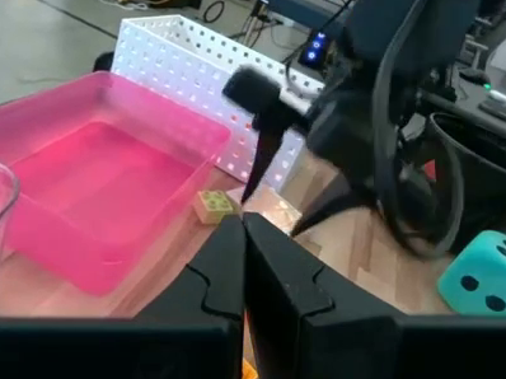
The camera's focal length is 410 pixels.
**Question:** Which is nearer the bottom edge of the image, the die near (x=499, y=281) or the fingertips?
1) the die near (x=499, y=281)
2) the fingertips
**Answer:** 1)

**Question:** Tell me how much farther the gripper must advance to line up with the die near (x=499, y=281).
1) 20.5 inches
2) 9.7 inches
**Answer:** 2)

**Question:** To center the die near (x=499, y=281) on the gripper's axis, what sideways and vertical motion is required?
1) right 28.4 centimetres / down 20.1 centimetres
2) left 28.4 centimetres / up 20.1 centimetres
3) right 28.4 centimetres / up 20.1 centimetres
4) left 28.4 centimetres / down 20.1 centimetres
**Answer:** 1)

